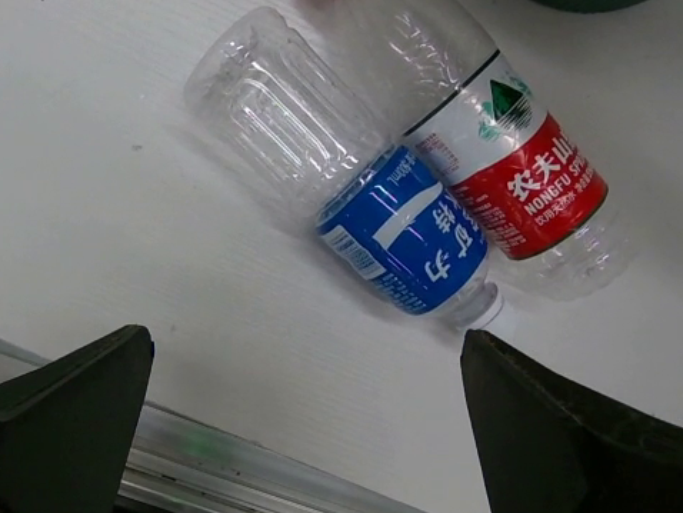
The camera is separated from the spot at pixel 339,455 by 341 mm.
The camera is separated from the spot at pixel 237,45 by 256 mm.
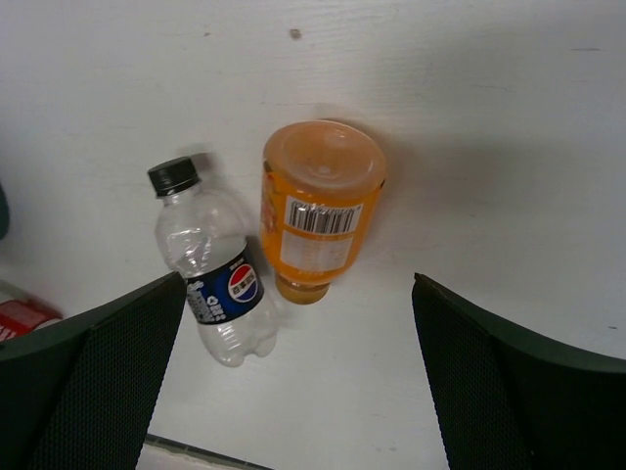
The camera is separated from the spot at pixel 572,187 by 209 mm.
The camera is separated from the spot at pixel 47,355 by 74 mm.
